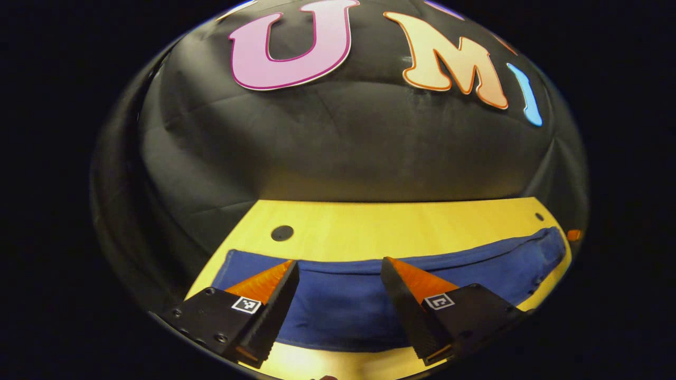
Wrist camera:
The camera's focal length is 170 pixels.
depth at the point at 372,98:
271 mm.
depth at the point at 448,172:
360 mm.
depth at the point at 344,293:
223 mm.
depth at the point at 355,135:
326 mm.
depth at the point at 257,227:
364 mm.
